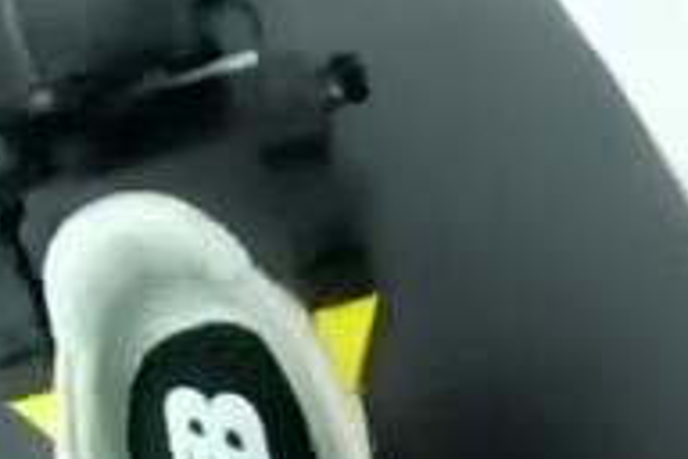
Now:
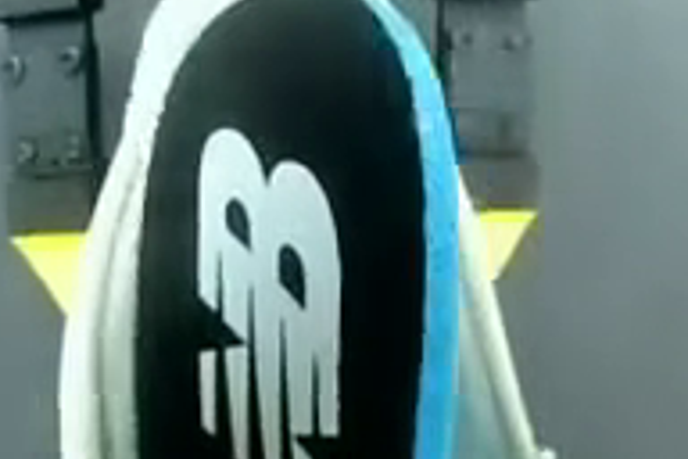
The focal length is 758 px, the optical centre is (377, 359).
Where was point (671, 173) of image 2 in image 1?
[533, 185]
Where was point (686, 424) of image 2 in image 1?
[574, 404]
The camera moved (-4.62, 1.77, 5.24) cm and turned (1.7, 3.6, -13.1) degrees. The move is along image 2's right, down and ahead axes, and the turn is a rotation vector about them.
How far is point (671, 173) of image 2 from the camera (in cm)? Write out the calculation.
Match in image 1: (533, 185)
Lens distortion: too large to triangulate
Depth by eye ≈ 24.5 cm
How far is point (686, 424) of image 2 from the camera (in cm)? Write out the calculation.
Match in image 1: (574, 404)
Lens distortion: too large to triangulate
Depth by eye ≈ 21.6 cm
